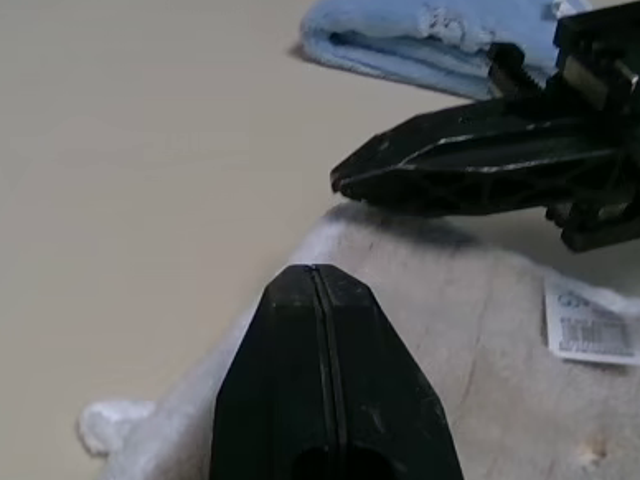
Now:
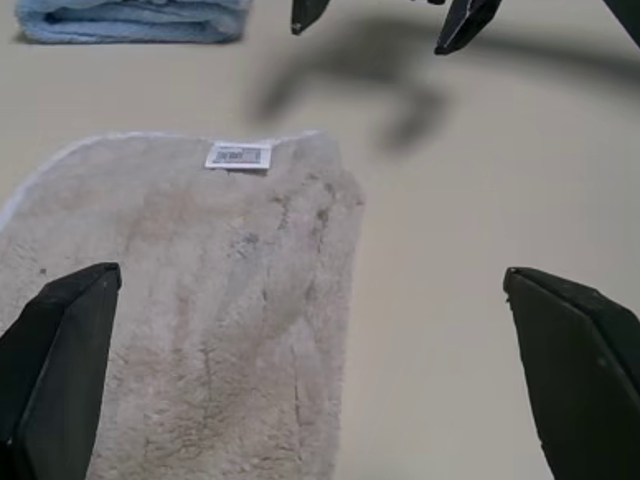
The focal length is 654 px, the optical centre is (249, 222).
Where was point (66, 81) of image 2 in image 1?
[339, 119]
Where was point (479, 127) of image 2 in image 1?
out of view
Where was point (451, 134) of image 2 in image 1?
out of view
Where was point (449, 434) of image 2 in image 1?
out of view
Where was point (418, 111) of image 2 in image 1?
out of view
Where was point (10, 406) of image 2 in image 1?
on the gripper
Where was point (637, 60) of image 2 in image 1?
out of view
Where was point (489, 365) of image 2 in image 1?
out of view
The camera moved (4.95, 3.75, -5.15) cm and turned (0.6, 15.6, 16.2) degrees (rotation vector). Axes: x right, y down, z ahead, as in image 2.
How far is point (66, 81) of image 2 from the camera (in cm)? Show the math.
Same point in image 1: (339, 119)
Lens distortion: small
Without the rotation = (339, 119) rotated by (-0.6, -15.6, -16.2) degrees = (131, 130)
Shift in x = 131 − 66 = 65 px
Pixels from centre = 131 − 249 = -118 px
Depth = (focal length × move right − pixels from centre × move ahead) ÷ shift = (654 × 4.95 − (-118) × (-5.15)) ÷ 65 = (3237.3 − 607.7) ÷ 65 = 2629.6 ÷ 65 = 40.5 cm
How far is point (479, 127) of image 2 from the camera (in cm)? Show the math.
Same point in image 1: out of view, so can't triangulate
Depth ≈ 35.2 cm
